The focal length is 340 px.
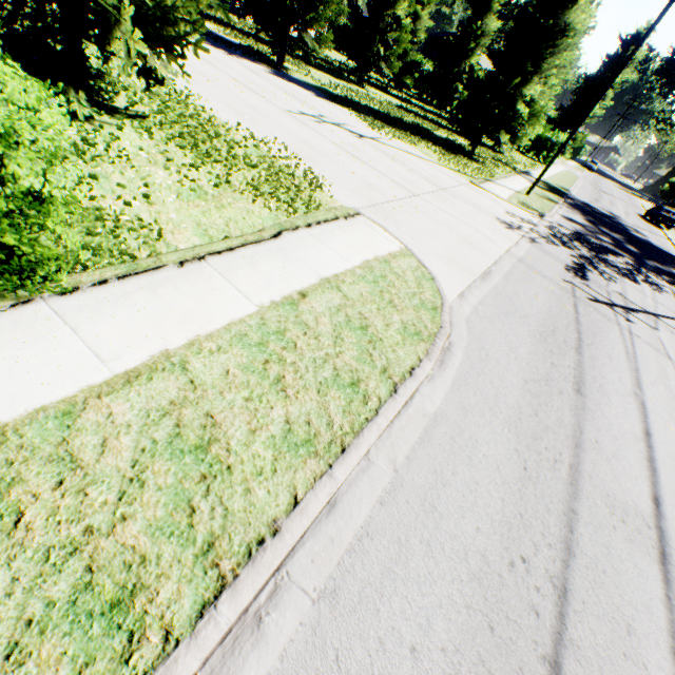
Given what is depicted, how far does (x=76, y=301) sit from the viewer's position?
134 inches

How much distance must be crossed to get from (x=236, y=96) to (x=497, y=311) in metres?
10.8

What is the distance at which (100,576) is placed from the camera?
2.08 m

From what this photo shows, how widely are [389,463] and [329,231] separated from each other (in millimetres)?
4532

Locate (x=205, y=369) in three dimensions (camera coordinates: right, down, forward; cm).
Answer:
(-132, 32, 337)

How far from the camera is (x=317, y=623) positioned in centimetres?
240

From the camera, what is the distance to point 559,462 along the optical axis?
4.46m

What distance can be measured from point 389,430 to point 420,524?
38.4 inches

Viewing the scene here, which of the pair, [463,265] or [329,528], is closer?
[329,528]

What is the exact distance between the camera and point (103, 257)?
4.00m

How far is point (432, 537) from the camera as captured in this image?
3141 millimetres

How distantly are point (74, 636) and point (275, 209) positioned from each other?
6194 millimetres

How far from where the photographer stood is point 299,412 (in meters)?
3.42

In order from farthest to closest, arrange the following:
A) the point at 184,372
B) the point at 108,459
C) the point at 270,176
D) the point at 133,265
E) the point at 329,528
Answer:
the point at 270,176 → the point at 133,265 → the point at 184,372 → the point at 329,528 → the point at 108,459

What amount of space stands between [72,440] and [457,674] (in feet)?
11.0

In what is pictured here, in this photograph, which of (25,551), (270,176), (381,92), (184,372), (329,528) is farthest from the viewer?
(381,92)

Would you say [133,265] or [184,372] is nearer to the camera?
[184,372]

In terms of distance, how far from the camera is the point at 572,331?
24.8 feet

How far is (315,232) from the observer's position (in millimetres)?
6258

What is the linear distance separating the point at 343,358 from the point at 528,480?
2.67 meters

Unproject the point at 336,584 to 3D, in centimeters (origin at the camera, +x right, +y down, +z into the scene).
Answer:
(0, 191, 261)

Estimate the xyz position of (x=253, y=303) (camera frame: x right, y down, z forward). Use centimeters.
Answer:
(-107, -44, 432)

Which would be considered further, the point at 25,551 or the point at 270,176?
the point at 270,176
